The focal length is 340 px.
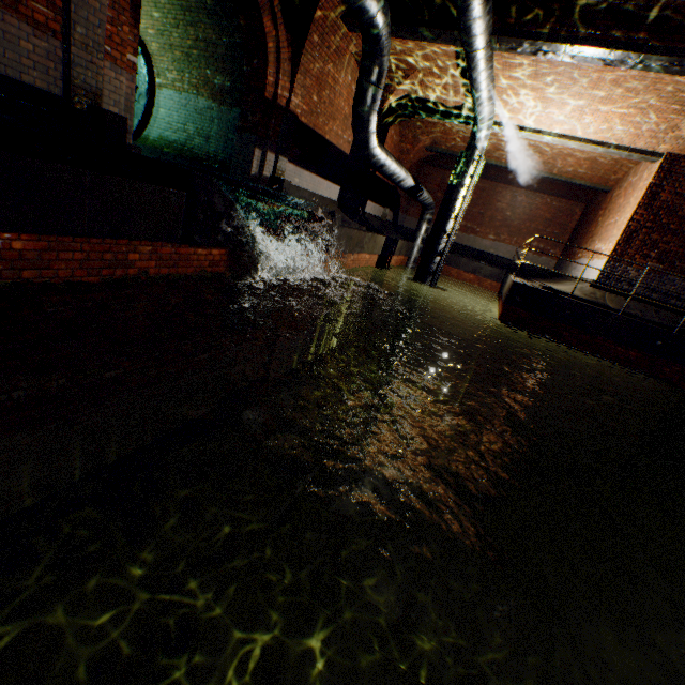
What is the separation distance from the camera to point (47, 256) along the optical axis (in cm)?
357

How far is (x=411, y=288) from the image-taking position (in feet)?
42.9

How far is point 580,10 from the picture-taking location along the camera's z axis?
577cm

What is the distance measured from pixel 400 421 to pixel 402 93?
10.8 m

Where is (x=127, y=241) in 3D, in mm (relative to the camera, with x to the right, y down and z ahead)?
(-2670, -1259, 4262)

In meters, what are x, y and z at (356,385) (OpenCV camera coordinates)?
(0.51, 1.53, 12.07)

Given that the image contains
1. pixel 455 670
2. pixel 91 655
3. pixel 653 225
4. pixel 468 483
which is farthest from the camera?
pixel 653 225

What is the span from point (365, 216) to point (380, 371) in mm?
7480

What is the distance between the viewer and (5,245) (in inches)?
127

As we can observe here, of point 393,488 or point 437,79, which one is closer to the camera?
point 393,488

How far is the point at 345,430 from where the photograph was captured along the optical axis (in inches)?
376

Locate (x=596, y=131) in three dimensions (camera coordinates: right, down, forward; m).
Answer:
(7.32, -6.09, 9.86)

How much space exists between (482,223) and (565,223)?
4.33 metres

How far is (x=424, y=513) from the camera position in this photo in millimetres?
7957

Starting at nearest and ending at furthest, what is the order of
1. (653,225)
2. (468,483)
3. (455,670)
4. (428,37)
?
(455,670) < (428,37) < (468,483) < (653,225)

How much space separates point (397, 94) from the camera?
11469mm

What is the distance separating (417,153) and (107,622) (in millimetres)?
19269

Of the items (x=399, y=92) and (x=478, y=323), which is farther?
(x=478, y=323)

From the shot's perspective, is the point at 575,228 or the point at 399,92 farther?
the point at 575,228

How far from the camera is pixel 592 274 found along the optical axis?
1142 centimetres

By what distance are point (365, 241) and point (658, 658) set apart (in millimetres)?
11121

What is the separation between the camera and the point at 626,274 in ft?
34.6

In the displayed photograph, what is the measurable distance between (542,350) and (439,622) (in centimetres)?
737
